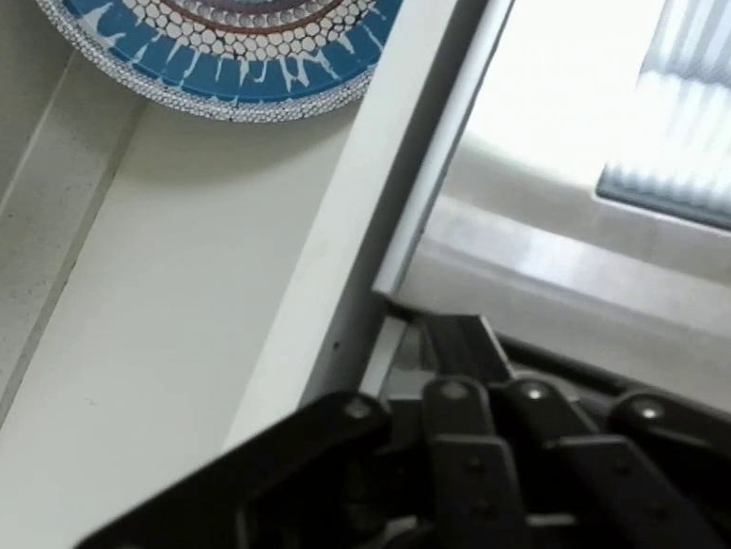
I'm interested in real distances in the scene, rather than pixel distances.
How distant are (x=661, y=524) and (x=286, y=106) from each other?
23.13 inches

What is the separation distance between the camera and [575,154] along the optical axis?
212 mm

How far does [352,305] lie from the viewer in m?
0.234

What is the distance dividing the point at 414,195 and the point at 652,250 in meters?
0.069

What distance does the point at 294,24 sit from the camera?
0.649 metres

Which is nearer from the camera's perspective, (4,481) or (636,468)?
(636,468)

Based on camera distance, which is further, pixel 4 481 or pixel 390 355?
pixel 4 481

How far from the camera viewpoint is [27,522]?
631 millimetres

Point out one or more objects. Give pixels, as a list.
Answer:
- microwave door (675,186)

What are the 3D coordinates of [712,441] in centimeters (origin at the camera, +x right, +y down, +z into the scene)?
(5.5, 2.7, 11.3)

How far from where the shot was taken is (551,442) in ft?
0.355

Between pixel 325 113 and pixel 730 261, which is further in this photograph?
pixel 325 113

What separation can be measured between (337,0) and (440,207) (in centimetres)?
50.8

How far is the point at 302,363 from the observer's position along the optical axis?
22.2cm

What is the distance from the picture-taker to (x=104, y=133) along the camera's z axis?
0.706 metres

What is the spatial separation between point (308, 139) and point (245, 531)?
1.945ft

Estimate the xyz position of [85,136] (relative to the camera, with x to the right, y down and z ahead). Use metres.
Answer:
(-0.295, -0.145, 0.710)

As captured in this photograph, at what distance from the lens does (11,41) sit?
0.664 metres
